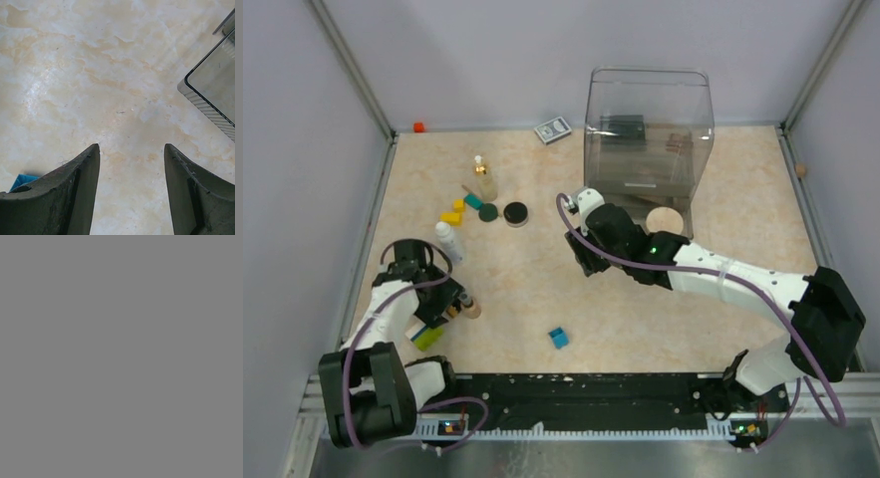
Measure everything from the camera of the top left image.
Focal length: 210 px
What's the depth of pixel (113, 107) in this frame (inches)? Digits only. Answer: 11.2
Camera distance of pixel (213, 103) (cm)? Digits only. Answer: 27.2
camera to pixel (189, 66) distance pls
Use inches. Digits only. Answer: 10.8
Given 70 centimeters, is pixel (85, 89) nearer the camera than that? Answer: Yes
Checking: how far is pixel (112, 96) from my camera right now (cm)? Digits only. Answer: 28.5
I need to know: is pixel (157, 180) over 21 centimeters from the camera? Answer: Yes
